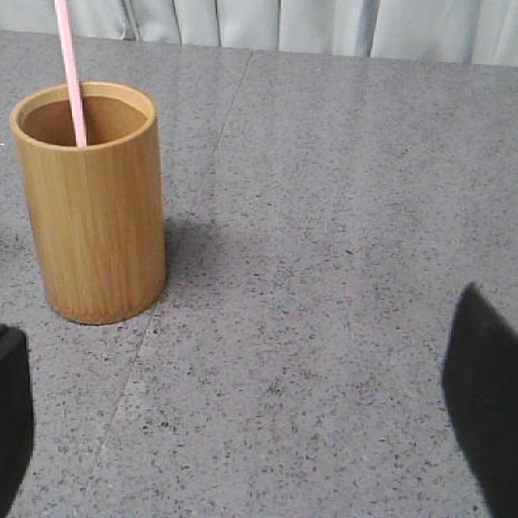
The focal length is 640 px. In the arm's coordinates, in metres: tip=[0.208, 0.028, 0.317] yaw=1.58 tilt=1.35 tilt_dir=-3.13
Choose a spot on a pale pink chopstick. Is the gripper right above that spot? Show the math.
Pale pink chopstick: pixel (64, 33)
Where the gripper would land: below the picture
Gap right in the picture ≈ -0.095 m
Gap up in the picture ≈ 0.280 m
Picture right, in the arm's axes = (cos(yaw), sin(yaw)) = (cos(1.58), sin(1.58)) = (-0.009, 1.000)
Picture up, in the arm's axes = (-sin(yaw), cos(yaw)) = (-1.000, -0.009)
Move = gap right × picture right + gap up × picture up = -0.095 × (-0.009, 1.000) + 0.280 × (-1.000, -0.009) = (-0.279, -0.098) m
Goal = tip + move = (0.208, 0.028) + (-0.279, -0.098) = (-0.071, -0.070) m
Length of the move = √((-0.279)² + (-0.098)²) = 0.296 m
Lined up (within 0.02 m)? 0.296 ≥ 0.02, so no
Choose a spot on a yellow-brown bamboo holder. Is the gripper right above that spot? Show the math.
Yellow-brown bamboo holder: pixel (92, 204)
Where the gripper would land: below the picture
Gap right in the picture ≈ -0.079 m
Gap up in the picture ≈ 0.210 m
Picture right, in the arm's axes = (cos(yaw), sin(yaw)) = (cos(1.58), sin(1.58)) = (-0.009, 1.000)
Picture up, in the arm's axes = (-sin(yaw), cos(yaw)) = (-1.000, -0.009)
Move = gap right × picture right + gap up × picture up = -0.079 × (-0.009, 1.000) + 0.210 × (-1.000, -0.009) = (-0.209, -0.081) m
Goal = tip + move = (0.208, 0.028) + (-0.209, -0.081) = (-0.001, -0.053) m
Length of the move = √((-0.209)² + (-0.081)²) = 0.224 m
Lined up (within 0.02 m)? 0.224 ≥ 0.02, so no
